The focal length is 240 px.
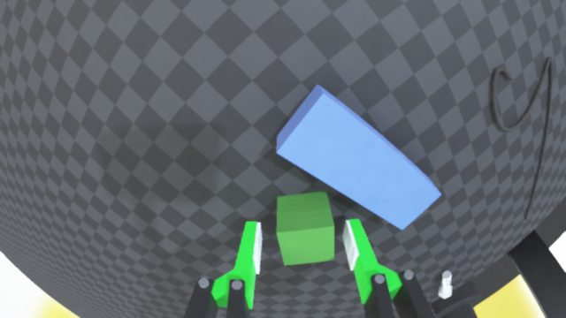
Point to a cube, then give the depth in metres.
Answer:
(305,228), 0.112 metres

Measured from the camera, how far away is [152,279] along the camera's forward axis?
19.0cm

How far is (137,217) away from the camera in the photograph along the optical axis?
0.148 m

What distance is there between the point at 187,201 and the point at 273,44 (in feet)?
0.337

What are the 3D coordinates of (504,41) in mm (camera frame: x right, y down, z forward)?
(128, -68, 86)

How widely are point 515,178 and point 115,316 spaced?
54.8 cm

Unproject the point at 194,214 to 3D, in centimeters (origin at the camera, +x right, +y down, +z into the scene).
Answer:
(-5.6, 3.5, 14.4)

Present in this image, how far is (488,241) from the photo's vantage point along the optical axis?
0.566 ft

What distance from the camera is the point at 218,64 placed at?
3.94 inches

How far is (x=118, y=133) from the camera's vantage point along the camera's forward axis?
0.379 feet

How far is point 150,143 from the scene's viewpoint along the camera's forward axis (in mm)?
119

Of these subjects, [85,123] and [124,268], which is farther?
[124,268]

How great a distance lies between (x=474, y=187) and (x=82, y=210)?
0.997 feet

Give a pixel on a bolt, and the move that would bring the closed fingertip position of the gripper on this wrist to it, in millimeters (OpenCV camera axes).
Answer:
(446,285), offset (156, 89, 50)

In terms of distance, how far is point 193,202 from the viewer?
13.9cm

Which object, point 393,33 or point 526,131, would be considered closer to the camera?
point 393,33

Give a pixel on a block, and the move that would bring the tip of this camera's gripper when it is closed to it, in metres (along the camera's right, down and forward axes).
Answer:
(355,159), offset (0.020, -0.041, -0.031)

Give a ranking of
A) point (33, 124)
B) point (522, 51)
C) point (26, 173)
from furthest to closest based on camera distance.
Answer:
point (26, 173)
point (33, 124)
point (522, 51)

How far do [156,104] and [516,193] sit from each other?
28.0cm

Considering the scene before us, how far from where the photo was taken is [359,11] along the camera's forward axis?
88mm
